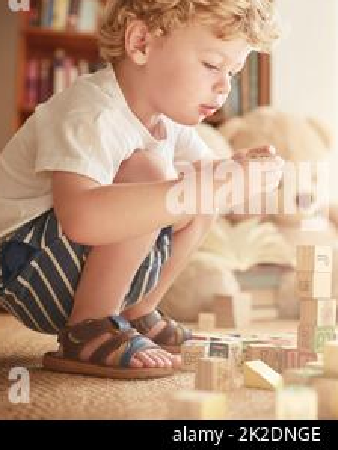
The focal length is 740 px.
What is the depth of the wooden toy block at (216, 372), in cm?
75.7
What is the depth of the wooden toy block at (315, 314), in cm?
87.9
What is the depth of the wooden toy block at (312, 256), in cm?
87.6
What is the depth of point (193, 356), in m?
0.884
